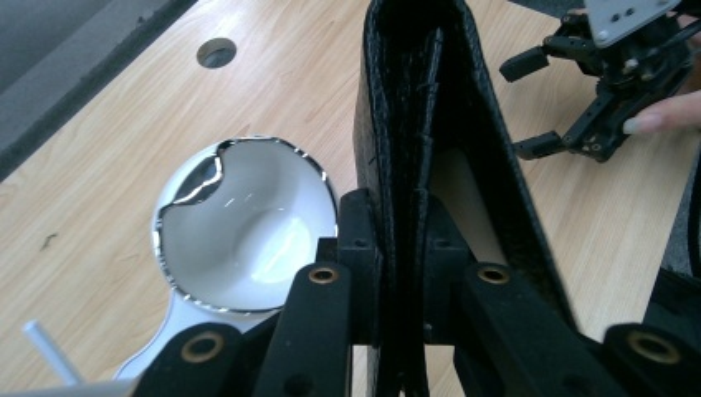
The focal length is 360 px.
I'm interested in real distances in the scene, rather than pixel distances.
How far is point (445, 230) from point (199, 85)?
1.348 feet

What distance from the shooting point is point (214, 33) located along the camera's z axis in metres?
0.446

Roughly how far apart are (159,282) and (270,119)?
195 mm

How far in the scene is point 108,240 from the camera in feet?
1.139

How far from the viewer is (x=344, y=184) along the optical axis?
35.7 cm

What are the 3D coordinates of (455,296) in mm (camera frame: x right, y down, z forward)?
(22, 21, 77)

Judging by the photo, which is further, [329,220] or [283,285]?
[283,285]

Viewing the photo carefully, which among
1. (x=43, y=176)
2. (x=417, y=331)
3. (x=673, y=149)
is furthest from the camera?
(x=43, y=176)

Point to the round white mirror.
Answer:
(240, 227)

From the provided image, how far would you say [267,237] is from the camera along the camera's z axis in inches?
12.79

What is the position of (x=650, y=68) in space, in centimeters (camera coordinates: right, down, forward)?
(21.2, -9.2, 25.2)

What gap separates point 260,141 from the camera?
261 mm

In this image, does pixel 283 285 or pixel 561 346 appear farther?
pixel 283 285

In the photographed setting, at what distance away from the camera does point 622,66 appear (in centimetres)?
26.4

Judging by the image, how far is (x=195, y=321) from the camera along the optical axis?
30.1 cm

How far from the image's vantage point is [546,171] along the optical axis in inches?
13.78

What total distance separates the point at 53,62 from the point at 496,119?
1.617 m

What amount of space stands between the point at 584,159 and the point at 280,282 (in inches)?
12.38
